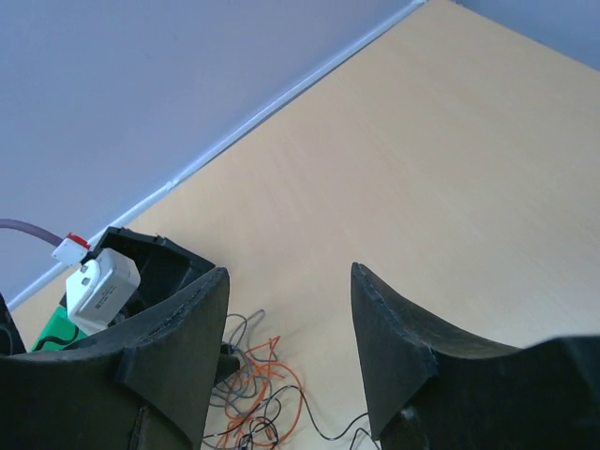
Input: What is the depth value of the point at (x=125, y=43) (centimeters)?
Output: The camera is 48.8 cm from the point at (x=125, y=43).
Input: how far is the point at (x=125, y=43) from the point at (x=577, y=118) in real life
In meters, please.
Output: Somewhere around 0.533 m.
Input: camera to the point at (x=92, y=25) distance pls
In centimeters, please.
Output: Roughly 46.2 cm from the viewpoint.
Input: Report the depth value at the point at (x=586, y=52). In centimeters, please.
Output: Roughly 38.6 cm from the viewpoint.
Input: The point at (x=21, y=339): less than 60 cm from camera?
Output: yes
